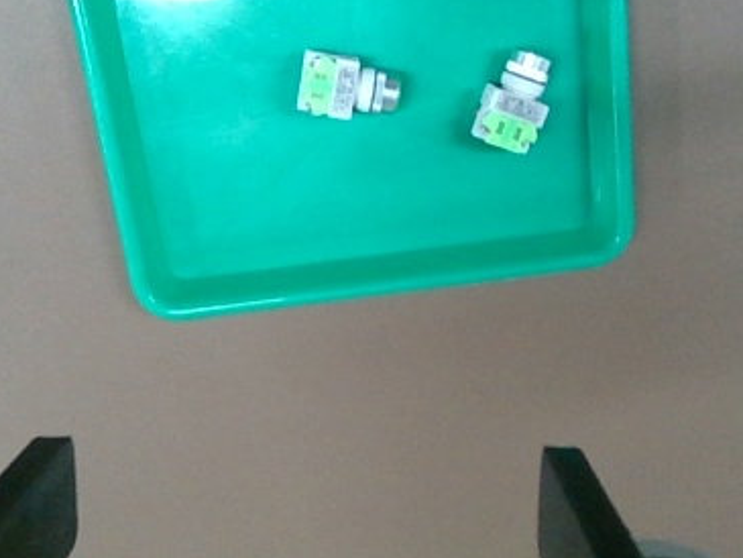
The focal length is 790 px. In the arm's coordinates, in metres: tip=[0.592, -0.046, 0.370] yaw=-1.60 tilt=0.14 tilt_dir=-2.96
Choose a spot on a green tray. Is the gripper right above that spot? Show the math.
Green tray: at (192, 165)
Spot straight below the gripper: (326, 163)
Offset right in the picture ≈ -0.090 m
Offset up in the picture ≈ 0.000 m
Picture right, in the arm's axes = (cos(yaw), sin(yaw)) = (cos(-1.60), sin(-1.60)) = (-0.029, -1.000)
Picture up, in the arm's axes = (-sin(yaw), cos(yaw)) = (1.000, -0.029)
Move = offset right × picture right + offset up × picture up = -0.090 × (-0.029, -1.000) + 0.000 × (1.000, -0.029) = (0.003, 0.090) m
Target = tip + move = (0.592, -0.046) + (0.003, 0.090) = (0.595, 0.044) m
Length of the move = √(0.003² + 0.090²) = 0.090 m
Lined up (within 0.02 m)? 0.090 ≥ 0.02, so no
